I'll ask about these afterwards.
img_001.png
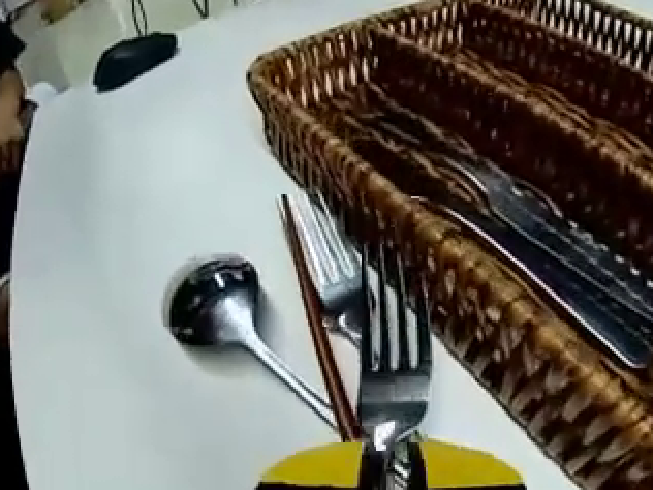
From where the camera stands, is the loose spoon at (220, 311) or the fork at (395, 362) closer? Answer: The fork.
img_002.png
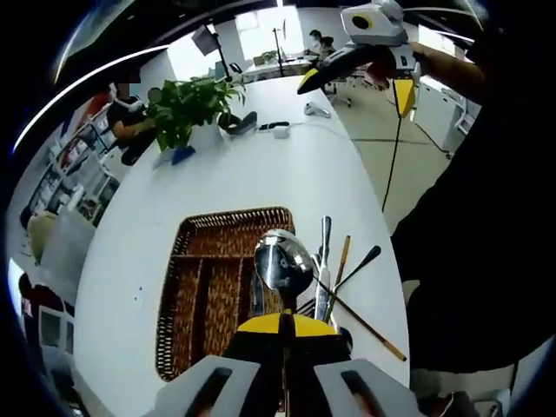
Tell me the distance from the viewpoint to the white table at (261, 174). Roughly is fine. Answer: Approximately 49 cm.
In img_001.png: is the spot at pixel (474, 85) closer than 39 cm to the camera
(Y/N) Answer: Y.
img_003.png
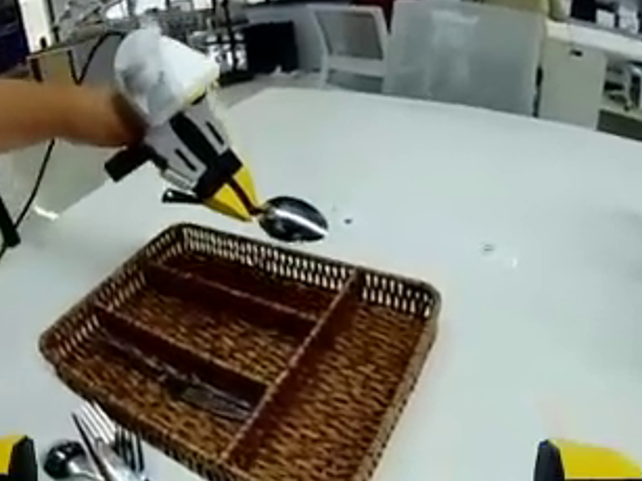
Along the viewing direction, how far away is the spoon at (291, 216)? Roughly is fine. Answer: Approximately 41 cm.
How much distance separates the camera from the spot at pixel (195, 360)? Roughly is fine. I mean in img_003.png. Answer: Approximately 39 cm.
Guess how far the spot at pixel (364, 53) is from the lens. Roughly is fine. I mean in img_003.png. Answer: Approximately 216 cm.
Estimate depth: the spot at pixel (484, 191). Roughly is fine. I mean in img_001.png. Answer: Approximately 19 cm.
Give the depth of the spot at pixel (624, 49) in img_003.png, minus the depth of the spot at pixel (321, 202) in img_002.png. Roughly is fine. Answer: 179 cm.
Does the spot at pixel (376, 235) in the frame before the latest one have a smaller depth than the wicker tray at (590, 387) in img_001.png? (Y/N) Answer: N.
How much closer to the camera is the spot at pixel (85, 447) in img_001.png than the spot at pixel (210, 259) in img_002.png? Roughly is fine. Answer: 17 cm.
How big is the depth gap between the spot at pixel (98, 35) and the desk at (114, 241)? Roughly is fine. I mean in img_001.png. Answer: Approximately 320 cm.
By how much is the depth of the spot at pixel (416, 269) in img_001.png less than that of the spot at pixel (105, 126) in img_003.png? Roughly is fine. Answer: 20 cm.
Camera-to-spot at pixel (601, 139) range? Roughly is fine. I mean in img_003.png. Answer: Approximately 86 cm.
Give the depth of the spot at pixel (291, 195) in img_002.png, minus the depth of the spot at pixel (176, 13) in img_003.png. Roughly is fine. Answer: -446 cm.
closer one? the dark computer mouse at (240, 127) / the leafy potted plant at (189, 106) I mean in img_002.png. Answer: The leafy potted plant.
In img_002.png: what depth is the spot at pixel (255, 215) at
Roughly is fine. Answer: Approximately 37 cm.
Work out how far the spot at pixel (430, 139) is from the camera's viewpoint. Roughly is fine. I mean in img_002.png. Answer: Approximately 168 cm.
